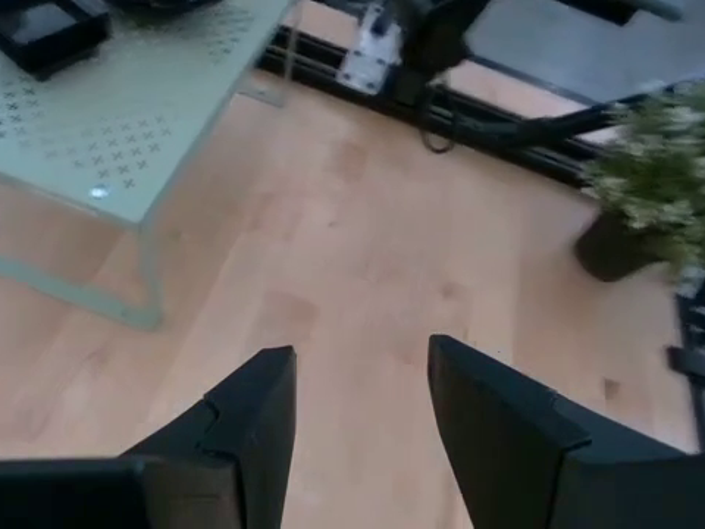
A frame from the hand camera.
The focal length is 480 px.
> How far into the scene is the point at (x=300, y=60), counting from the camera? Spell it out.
Five hundred eighty-four millimetres
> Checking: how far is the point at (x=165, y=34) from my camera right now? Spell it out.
Three hundred thirty-eight millimetres
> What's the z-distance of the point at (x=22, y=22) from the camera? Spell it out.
Two hundred seventy-seven millimetres
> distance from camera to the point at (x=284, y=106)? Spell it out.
Five hundred fifty-five millimetres
